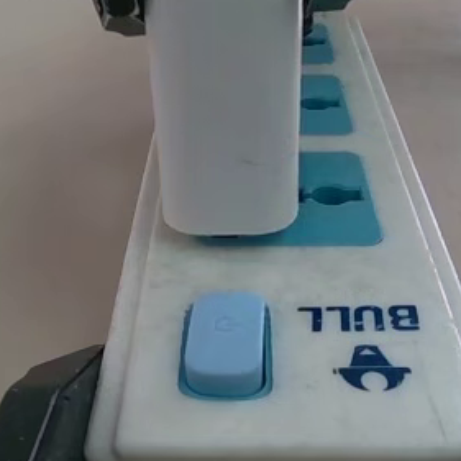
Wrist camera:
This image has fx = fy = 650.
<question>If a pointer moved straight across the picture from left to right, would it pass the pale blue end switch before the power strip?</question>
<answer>yes</answer>
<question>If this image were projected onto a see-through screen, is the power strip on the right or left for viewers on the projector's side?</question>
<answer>right</answer>
